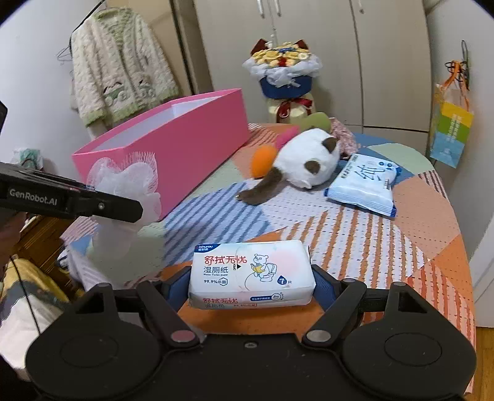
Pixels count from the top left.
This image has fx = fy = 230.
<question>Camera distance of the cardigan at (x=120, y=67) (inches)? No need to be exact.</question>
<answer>approx. 32 in</answer>
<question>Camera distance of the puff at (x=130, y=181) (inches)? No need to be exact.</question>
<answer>approx. 6 in</answer>
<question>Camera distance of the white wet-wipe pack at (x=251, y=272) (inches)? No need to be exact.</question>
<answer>approx. 5 in</answer>
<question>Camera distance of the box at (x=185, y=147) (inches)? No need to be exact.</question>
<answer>approx. 12 in</answer>
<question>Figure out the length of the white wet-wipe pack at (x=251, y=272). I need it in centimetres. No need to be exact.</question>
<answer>approx. 7 cm</answer>
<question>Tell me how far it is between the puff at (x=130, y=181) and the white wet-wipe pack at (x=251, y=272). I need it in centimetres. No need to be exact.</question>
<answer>approx. 12 cm</answer>
